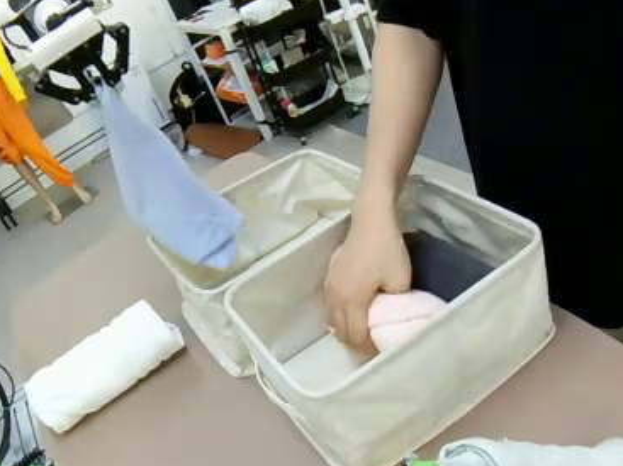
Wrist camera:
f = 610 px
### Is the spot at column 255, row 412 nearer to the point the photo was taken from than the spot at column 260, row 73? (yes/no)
yes

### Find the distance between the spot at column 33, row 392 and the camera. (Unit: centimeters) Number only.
73.2

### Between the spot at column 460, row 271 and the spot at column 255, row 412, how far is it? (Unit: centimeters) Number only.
28.1

